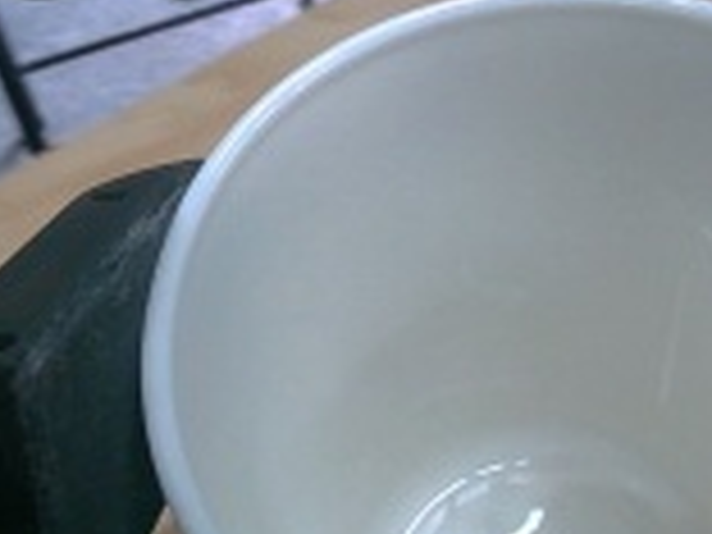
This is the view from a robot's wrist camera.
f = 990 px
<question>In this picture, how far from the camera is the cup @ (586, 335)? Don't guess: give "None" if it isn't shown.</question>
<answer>About 119mm.</answer>
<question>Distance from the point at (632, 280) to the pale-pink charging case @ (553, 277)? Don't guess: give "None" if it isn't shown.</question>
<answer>None</answer>
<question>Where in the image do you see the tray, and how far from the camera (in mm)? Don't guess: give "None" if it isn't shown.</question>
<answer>None</answer>
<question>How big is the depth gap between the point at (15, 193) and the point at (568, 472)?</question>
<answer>About 334mm.</answer>
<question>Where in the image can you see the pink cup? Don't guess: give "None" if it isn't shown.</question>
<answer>None</answer>
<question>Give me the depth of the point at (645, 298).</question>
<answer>About 112mm.</answer>
